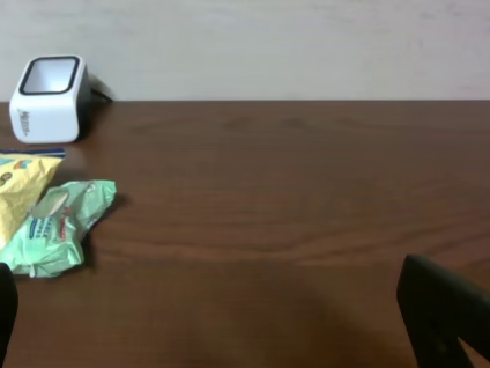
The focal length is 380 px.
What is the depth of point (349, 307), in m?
0.279
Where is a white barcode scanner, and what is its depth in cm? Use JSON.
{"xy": [50, 101], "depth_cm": 48.0}
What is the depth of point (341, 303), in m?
0.282
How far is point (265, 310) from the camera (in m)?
0.279
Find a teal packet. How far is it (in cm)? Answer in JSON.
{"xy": [43, 250], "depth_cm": 29.1}
